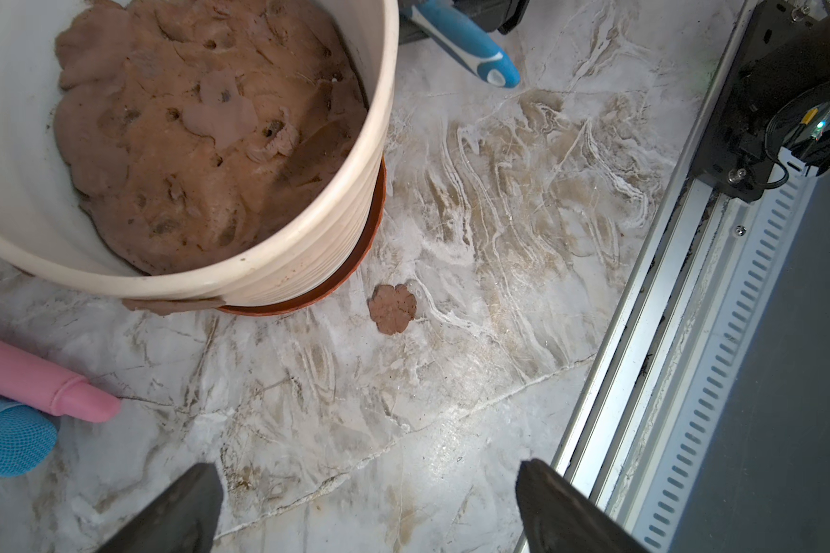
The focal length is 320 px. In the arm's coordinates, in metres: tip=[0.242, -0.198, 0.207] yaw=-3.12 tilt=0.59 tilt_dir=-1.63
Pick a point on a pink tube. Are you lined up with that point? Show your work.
Pink tube: at (8, 368)
Where the gripper would land: (359, 383)
Gap right in the picture ≈ -0.271 m
Gap up in the picture ≈ 0.020 m
Picture right, in the arm's axes = (cos(yaw), sin(yaw)) = (cos(-3.12), sin(-3.12)) = (-1.000, -0.022)
Picture up, in the arm's axes = (-sin(yaw), cos(yaw)) = (0.022, -1.000)
Move = gap right × picture right + gap up × picture up = -0.271 × (-1.000, -0.022) + 0.020 × (0.022, -1.000) = (0.271, -0.014) m
New position = tip + move = (0.242, -0.198) + (0.271, -0.014) = (0.513, -0.212) m
Length of the move = √(0.271² + (-0.014)²) = 0.271 m
Lined up (within 0.02 m)? 0.271 ≥ 0.02, so no
